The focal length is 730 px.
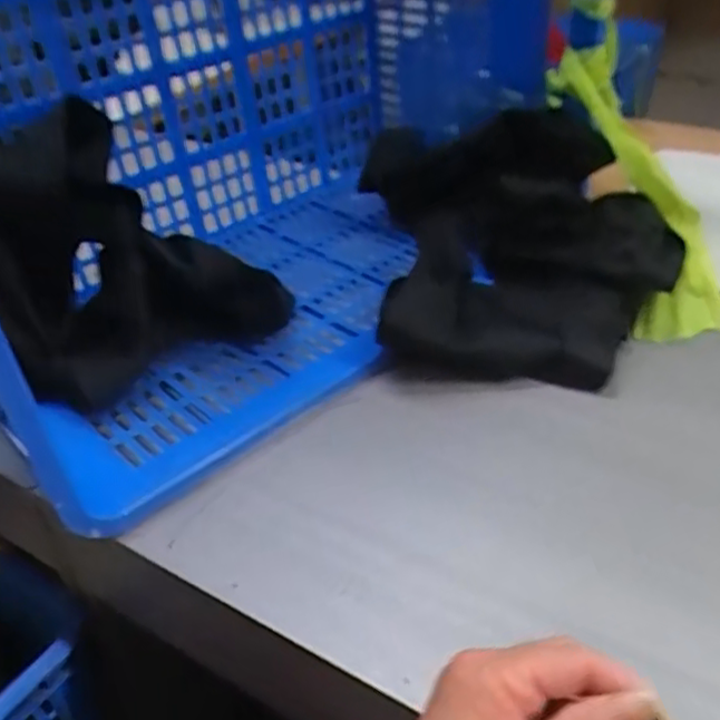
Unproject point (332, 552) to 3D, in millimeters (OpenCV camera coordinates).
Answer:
(-19, 131, 498)

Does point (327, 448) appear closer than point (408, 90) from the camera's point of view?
Yes

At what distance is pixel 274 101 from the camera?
0.84 m

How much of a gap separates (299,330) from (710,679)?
16.87 inches

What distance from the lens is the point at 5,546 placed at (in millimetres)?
689

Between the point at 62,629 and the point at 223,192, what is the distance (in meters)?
0.47

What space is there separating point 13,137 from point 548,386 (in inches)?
19.90

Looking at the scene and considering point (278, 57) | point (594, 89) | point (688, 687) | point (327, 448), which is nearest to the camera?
point (688, 687)

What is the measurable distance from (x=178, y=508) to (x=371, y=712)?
202mm

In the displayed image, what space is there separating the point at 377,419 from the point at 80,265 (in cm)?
35.3

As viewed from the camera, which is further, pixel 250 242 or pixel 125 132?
pixel 250 242

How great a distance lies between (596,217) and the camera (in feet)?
2.21

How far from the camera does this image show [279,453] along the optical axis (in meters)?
0.58

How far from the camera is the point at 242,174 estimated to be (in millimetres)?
819

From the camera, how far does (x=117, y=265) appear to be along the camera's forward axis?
62.3 cm

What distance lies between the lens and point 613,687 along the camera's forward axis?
0.29 meters

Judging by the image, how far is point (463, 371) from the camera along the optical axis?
620 mm

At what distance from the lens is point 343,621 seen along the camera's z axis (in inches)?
17.69

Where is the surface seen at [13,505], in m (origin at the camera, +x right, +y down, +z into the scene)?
(-0.287, 0.121, 0.605)

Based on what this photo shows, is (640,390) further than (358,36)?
No

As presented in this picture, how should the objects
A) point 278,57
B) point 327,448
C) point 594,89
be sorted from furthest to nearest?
point 278,57 > point 594,89 > point 327,448

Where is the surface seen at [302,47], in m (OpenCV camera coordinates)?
(-0.066, -0.359, 0.846)

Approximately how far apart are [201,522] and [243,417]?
0.314ft
